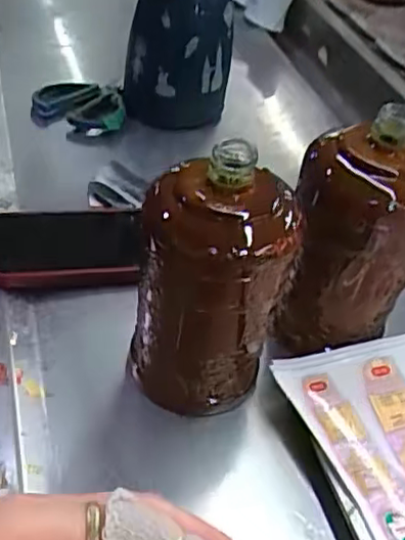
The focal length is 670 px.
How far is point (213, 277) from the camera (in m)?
0.375
